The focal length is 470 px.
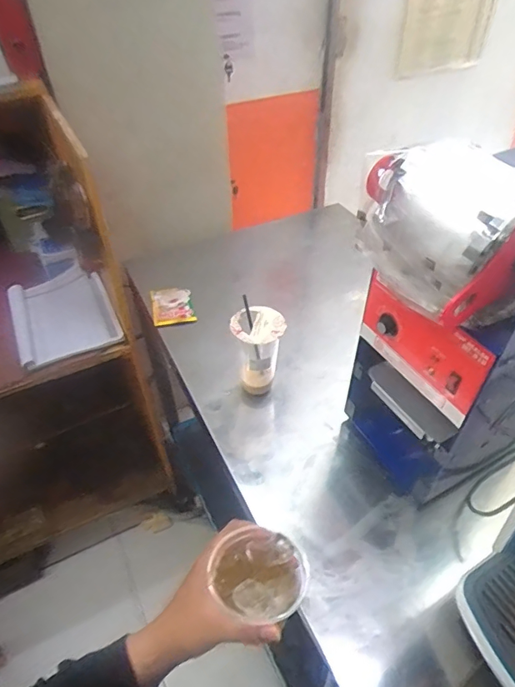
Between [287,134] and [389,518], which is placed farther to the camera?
[287,134]

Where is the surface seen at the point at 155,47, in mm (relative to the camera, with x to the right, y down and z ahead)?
(-214, -620, 984)

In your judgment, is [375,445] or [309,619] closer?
[309,619]

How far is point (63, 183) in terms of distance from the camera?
0.90 m

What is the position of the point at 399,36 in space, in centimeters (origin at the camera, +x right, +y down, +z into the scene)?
(46.5, -100.5, 153.4)

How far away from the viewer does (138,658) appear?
417 mm

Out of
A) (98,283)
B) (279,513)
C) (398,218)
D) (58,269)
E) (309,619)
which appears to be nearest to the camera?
(398,218)

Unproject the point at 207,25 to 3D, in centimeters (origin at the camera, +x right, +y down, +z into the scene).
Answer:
(-11.1, -70.0, 103.2)

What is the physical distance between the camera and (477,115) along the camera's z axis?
1.87 meters

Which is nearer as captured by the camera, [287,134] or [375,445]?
[375,445]

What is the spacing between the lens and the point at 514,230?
404 millimetres

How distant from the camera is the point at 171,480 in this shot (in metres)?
1.39

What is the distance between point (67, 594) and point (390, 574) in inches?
45.99

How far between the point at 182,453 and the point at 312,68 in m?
1.33

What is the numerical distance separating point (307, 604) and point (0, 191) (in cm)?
120.9

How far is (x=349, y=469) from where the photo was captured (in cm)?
76.2

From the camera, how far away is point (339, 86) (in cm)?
154.9

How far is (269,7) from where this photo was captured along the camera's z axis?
1.36 m

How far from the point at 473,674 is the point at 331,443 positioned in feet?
1.15

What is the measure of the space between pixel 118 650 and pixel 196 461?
1.10 m

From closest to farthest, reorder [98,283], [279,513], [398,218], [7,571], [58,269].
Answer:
[398,218]
[279,513]
[98,283]
[58,269]
[7,571]

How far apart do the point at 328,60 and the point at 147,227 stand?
78.4cm

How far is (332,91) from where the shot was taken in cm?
155.1
